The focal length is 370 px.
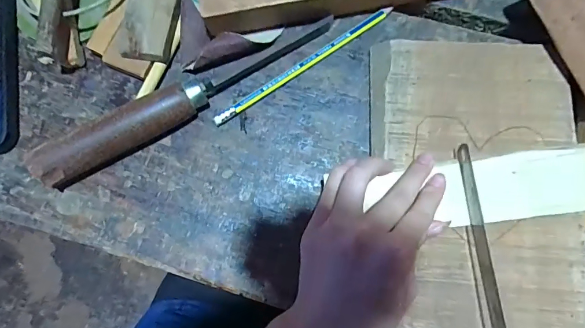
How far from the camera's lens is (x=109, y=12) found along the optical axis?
1.030 feet

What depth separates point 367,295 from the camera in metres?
0.211

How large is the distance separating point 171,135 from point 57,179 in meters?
0.088

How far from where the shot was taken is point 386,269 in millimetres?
207

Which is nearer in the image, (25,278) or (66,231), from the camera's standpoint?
(66,231)

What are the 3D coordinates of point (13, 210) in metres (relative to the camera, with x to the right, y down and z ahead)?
(-0.222, 0.037, 0.298)

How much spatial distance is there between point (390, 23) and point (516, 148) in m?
0.144

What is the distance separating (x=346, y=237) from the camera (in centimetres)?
21.8

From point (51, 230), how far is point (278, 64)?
0.227 meters

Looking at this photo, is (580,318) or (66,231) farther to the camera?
(66,231)

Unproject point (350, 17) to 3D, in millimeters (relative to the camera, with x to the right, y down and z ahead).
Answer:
(51, -128, 325)

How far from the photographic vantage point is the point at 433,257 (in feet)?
0.876

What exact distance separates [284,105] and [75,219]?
190mm

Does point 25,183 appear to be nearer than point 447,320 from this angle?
No

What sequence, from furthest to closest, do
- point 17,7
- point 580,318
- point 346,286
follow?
point 17,7, point 580,318, point 346,286

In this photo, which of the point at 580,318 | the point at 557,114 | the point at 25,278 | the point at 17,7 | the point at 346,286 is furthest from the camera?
the point at 25,278

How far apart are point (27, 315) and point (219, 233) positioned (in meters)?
0.935

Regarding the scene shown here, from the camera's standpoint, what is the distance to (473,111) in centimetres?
29.0

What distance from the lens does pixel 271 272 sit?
0.925ft

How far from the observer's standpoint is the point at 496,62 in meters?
0.295

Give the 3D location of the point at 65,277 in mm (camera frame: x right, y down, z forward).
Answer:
(-573, 287, 946)

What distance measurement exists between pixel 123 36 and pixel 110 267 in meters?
0.820

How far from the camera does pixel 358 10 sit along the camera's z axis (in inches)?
12.72
